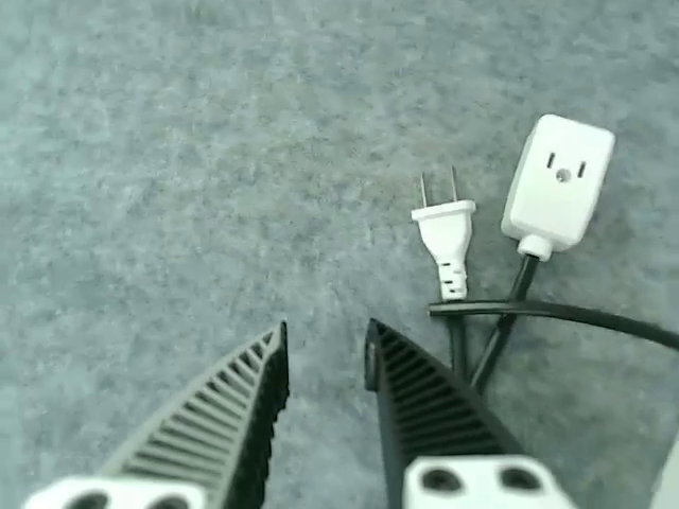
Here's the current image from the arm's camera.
- Out of the surface at <647, 23> and the surface at <183, 323>, which one is the farther away?
- the surface at <647, 23>
- What depth does the camera see the surface at <180, 256> at?
- roughly 18.4 centimeters
- Which is the closer of the two, the surface at <666, 46> or the surface at <459, 426>?
- the surface at <459, 426>
